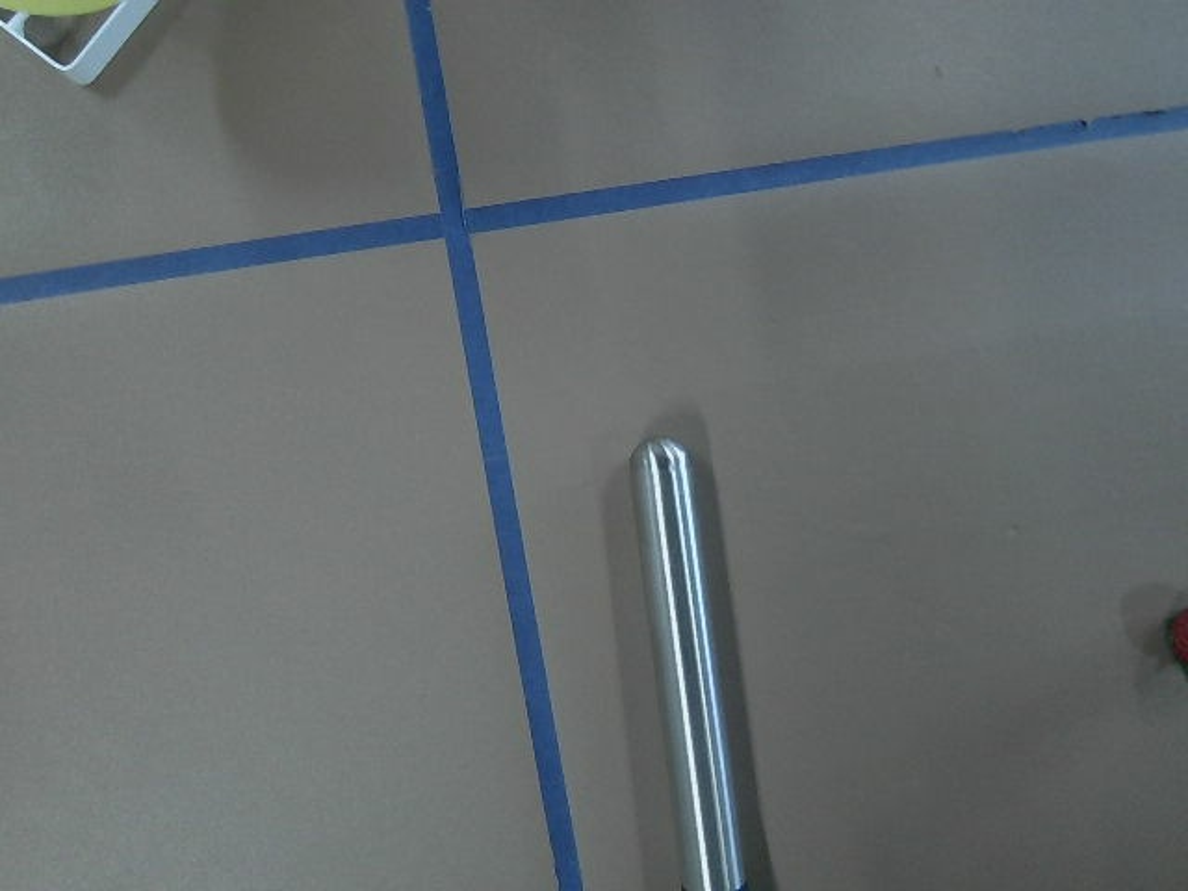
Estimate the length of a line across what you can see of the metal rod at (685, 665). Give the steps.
Real span ≈ 2.2 cm
Opposite edges: (657, 669), (714, 662)
Span in the image = √((714 − 657)² + (669 − 662)²) = 57 px
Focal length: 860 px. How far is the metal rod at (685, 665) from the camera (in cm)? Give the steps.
Distance = focal length × real span ÷ span in the image = 860 × 2.2 ÷ 57 = 33.2 cm
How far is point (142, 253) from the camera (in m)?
0.328
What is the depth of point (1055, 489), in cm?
36.1
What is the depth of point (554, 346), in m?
0.342
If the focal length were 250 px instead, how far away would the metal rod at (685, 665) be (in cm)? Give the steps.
Distance = focal length × real span ÷ span in the image = 250 × 2.2 ÷ 57 = 9.6 cm
